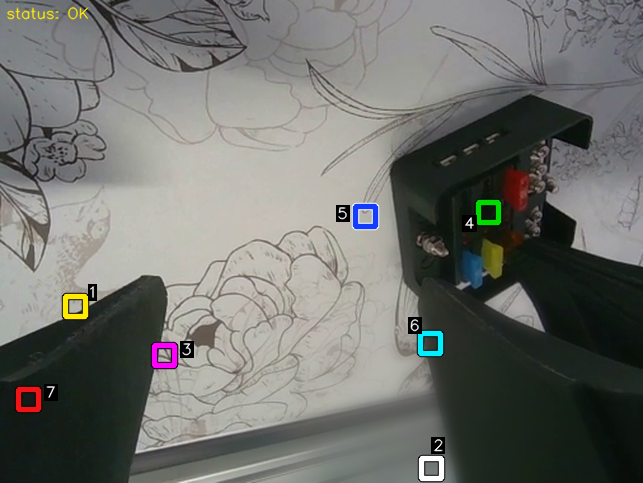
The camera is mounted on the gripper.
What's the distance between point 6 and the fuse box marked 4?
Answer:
11.6 cm
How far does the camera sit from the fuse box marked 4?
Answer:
23.6 cm
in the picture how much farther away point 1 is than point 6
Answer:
4.7 cm
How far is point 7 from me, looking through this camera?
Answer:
7.2 cm
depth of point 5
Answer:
23.6 cm
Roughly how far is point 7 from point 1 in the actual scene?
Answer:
12.5 cm
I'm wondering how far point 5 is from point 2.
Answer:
28.0 cm
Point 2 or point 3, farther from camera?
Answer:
Point 2
